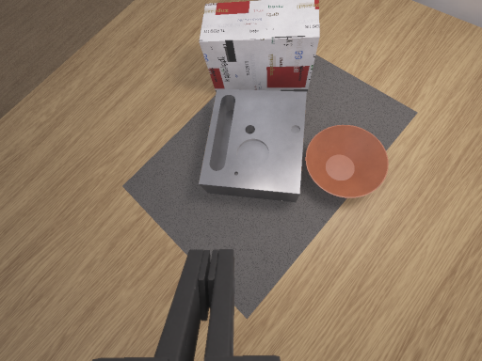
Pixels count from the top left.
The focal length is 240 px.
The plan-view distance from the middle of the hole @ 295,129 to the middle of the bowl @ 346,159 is 3.8 inches.
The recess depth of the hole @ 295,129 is 0.2 inches.
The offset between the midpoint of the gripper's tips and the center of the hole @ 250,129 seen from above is 8.4 inches.
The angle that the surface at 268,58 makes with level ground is 90 degrees.
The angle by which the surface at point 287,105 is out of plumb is 90 degrees.
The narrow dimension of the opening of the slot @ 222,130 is 1.1 inches.
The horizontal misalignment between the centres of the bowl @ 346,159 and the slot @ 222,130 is 8.4 inches.
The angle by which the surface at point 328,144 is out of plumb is 47 degrees.
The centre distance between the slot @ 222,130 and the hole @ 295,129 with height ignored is 4.9 inches.
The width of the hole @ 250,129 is 0.7 inches.
